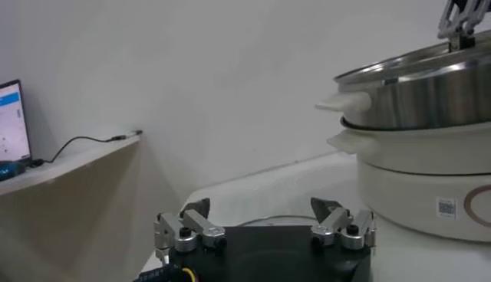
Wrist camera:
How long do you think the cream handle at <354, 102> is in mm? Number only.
73
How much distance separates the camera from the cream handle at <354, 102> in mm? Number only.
310
